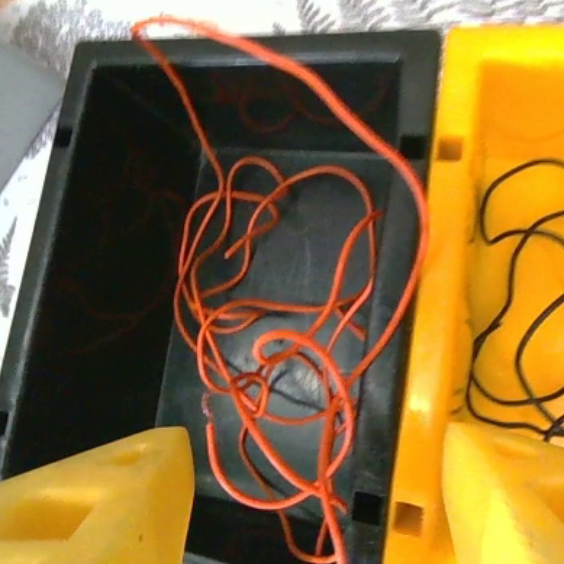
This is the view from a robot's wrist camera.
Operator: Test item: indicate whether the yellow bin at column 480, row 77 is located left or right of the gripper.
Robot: right
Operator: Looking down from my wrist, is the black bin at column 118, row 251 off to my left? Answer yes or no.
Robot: Yes
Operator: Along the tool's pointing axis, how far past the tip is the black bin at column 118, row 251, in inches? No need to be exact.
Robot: 4
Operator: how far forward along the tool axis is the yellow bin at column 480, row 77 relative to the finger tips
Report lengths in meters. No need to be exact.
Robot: 0.08
